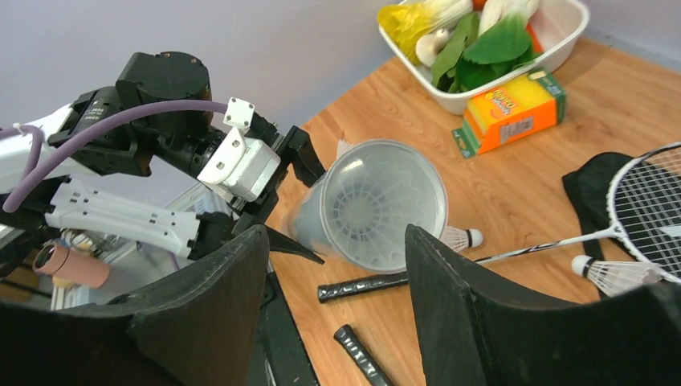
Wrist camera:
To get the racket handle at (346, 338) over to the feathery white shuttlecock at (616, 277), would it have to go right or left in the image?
right
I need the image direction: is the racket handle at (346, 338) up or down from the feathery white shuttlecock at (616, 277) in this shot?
down
